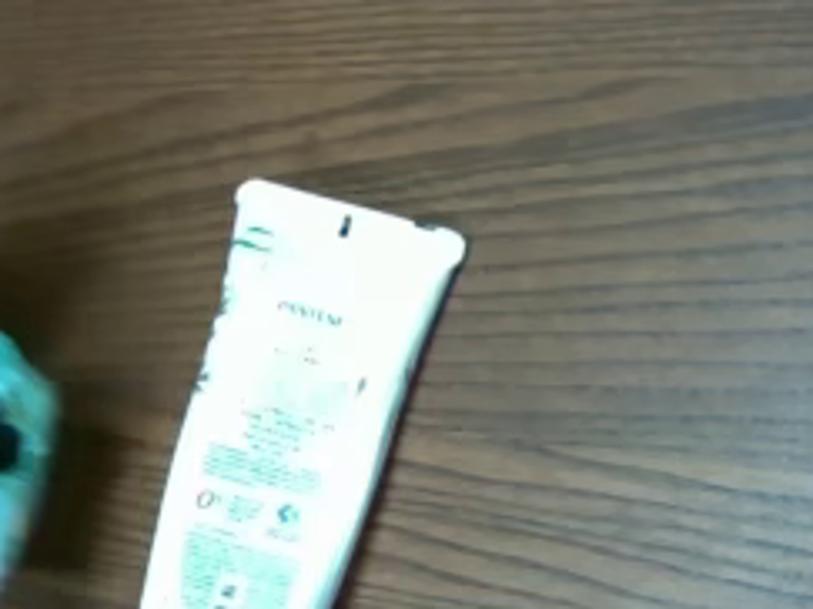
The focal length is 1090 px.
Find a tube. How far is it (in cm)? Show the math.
Pixel: (339, 269)
Opposite edges: (162, 510), (346, 559)
Span in the image = √((346 - 162)² + (559 - 510)²) = 190 px
Real span ≈ 5.9 cm
Depth = focal length · real span / span in the image = 1090 · 5.9 / 190 = 33.8 cm
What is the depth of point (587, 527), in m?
0.332
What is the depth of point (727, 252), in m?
0.327
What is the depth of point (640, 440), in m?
0.329
